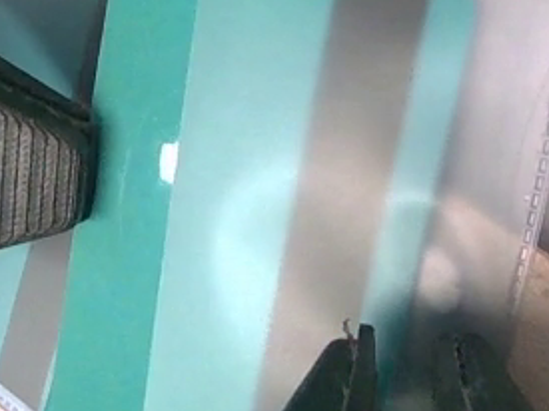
> Give an estimate of the distance between the surface at (88, 150) and the surface at (470, 10). (Unit: cm)
Just about 6.0 cm.
> How far off is the surface at (0, 78) from whoever took this picture? (Unit: cm)
It's about 12.2 cm away.
> checking depth order, the surface at (88, 150) or the surface at (452, 134) nearer the camera?
The surface at (452, 134) is the nearer one.
> From this vantage point, how far off is the surface at (470, 10)? (Unit: cm)
It's 9.1 cm away.
